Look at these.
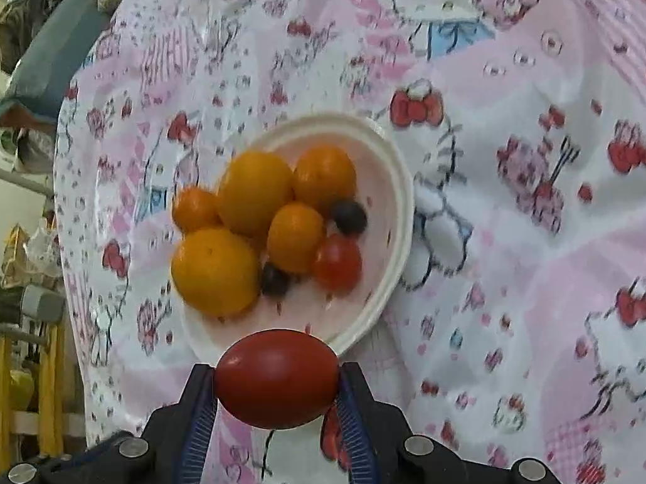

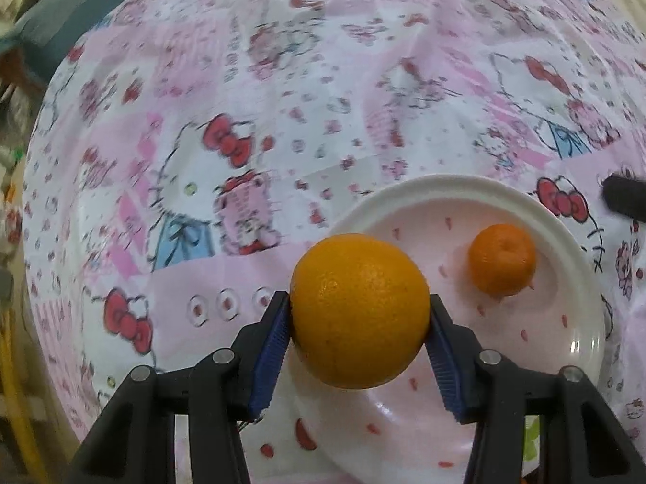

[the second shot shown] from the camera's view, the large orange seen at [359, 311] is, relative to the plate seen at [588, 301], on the left.
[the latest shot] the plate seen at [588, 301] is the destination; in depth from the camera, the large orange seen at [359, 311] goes farther
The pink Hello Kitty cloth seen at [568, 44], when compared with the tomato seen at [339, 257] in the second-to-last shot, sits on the right.
